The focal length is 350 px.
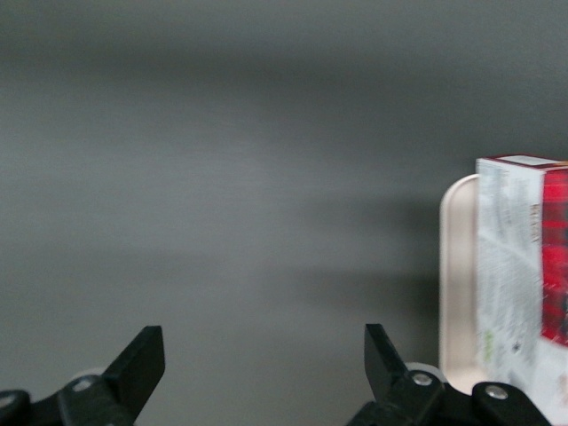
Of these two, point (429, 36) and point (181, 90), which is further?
point (181, 90)

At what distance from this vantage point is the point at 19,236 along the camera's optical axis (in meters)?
0.386

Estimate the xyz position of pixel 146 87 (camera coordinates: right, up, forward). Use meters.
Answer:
(-0.141, 0.131, 0.345)

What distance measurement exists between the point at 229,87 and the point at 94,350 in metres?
0.335

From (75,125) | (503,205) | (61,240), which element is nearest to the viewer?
(503,205)

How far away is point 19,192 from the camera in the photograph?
37.7cm

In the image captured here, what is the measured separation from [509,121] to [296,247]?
232 millimetres

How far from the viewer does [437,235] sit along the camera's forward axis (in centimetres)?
33.9

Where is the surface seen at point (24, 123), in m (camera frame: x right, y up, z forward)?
(-0.279, 0.100, 0.364)

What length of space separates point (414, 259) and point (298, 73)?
0.706 ft

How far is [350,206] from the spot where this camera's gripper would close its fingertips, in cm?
20.5

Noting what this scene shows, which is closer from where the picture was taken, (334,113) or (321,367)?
(334,113)

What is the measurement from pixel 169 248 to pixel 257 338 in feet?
0.452

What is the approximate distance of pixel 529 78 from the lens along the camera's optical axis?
1.010 feet

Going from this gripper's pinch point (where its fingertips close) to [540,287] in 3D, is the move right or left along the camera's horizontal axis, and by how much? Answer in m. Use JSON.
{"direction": "right", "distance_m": 0.184}

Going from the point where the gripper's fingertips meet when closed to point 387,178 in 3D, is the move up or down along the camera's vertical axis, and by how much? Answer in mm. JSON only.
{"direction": "up", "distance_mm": 90}

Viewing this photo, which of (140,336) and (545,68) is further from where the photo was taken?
(545,68)

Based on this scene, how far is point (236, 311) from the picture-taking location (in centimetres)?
37.3

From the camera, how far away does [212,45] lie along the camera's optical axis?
0.332 m

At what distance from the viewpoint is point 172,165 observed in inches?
13.97

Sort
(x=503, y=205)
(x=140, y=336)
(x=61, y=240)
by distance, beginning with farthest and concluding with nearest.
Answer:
(x=61, y=240)
(x=503, y=205)
(x=140, y=336)

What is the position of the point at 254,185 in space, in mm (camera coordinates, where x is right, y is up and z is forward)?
(-33, 32, 350)

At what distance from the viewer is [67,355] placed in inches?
15.93

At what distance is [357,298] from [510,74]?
10.02 inches

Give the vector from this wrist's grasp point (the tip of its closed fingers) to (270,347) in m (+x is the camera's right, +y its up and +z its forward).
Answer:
(-0.006, -0.090, 0.213)

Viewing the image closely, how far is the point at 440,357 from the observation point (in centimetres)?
35.8

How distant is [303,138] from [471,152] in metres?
0.159
